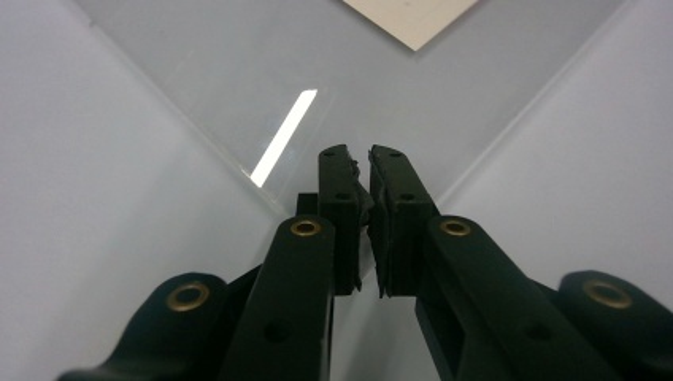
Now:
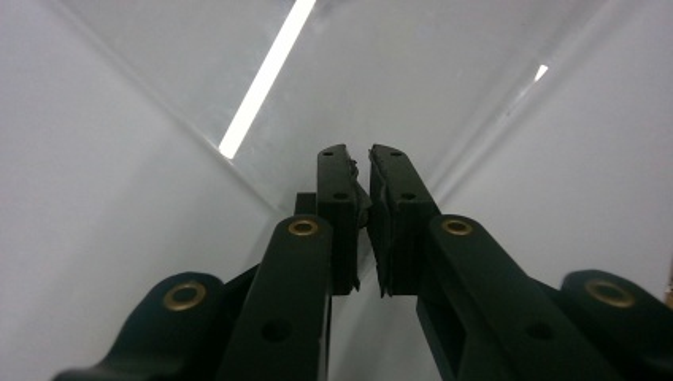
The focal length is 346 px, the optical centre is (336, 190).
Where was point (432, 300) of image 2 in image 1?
on the gripper
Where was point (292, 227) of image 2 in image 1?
on the gripper
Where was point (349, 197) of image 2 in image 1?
on the gripper
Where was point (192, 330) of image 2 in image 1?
on the gripper
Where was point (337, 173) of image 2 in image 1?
on the gripper
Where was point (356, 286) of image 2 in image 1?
on the gripper
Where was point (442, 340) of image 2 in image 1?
on the gripper
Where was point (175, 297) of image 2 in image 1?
on the gripper
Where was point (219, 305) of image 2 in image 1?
on the gripper
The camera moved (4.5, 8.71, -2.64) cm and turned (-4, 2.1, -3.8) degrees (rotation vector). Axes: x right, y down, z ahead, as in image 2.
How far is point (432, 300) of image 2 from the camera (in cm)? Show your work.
Same point in image 1: it moves with the camera, so can't triangulate
Depth ≈ 8.1 cm
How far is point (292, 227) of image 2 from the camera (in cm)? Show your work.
Same point in image 1: it moves with the camera, so can't triangulate
Depth ≈ 7.6 cm
